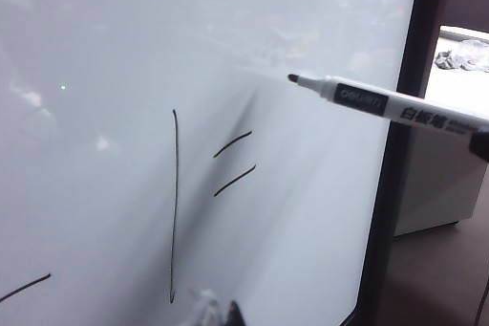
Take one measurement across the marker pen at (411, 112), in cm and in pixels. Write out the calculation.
True size ≈ 1.4 cm
Endpoints: (408, 125), (415, 98)
Size in the image = sqrt((415 - 408)^2 + (125 - 98)^2) = 28 px
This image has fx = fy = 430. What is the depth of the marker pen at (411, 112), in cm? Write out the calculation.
Distance = focal length * true size / size in the image = 430 * 1.4 / 28 = 21.5 cm
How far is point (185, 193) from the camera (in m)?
0.248
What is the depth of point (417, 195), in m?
1.625
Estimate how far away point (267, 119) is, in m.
0.284
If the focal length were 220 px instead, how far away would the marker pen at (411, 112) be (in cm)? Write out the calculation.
Distance = focal length * true size / size in the image = 220 * 1.4 / 28 = 11.0 cm
